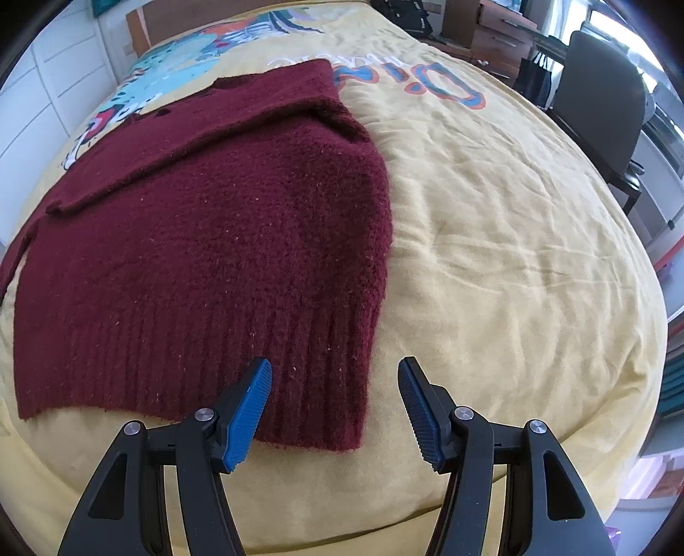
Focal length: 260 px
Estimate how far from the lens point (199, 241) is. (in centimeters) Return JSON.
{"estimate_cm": 17.2}
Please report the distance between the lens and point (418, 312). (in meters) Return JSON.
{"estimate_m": 0.155}
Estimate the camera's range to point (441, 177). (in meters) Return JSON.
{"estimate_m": 0.201}
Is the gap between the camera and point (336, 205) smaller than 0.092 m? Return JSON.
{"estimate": false}
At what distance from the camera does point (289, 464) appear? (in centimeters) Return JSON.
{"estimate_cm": 12.3}
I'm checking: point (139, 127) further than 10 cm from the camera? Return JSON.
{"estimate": true}
